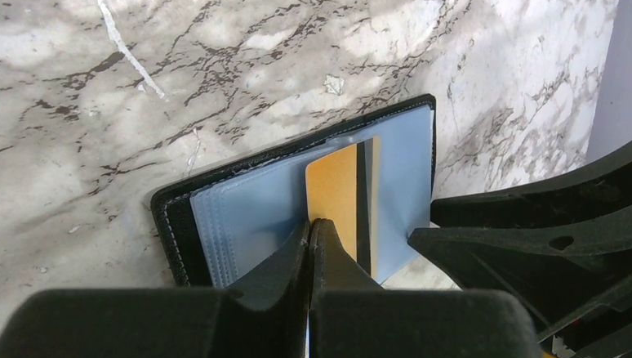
**Depth-wise, the point at x=387, y=236 or the point at x=384, y=29: which comes first?**
The point at x=384, y=29

**distance camera the point at x=458, y=262
Roughly is fine.**
19 centimetres

**the depth at the point at x=117, y=12? Roughly is fine.**
10 centimetres

**Which one is closer up, the point at x=247, y=15 or the point at x=129, y=46?**
The point at x=129, y=46

**Find the real distance, not the image one, between the point at x=458, y=262 and the point at x=129, y=46. Roughly is fine.**
18 centimetres

